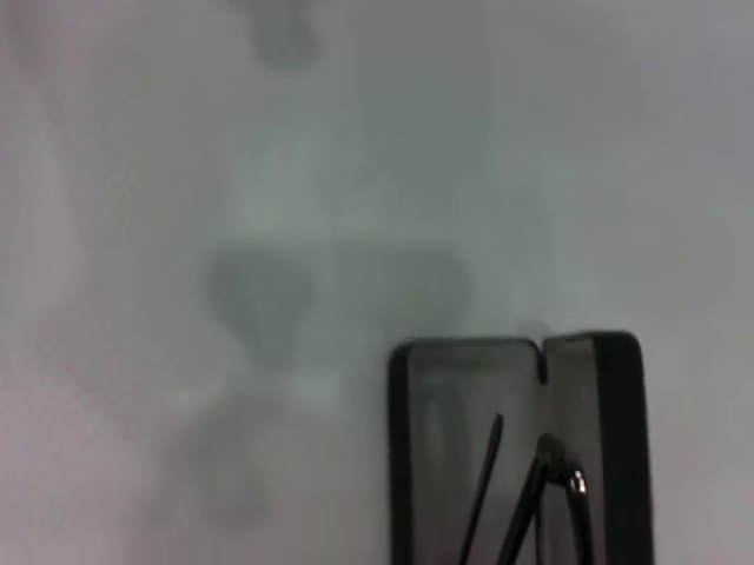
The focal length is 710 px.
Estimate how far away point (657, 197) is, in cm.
36.0
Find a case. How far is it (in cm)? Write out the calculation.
Pixel: (412, 459)
Opposite edges: (388, 454), (646, 447)
Size in pixels = √((646 − 388)² + (454 − 447)²) = 258 px
Actual size ≈ 9.2 cm
Depth = focal length × actual size / size in pixels = 710 × 9.2 / 258 = 25.3 cm
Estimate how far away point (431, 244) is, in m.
0.289
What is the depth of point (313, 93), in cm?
27.3
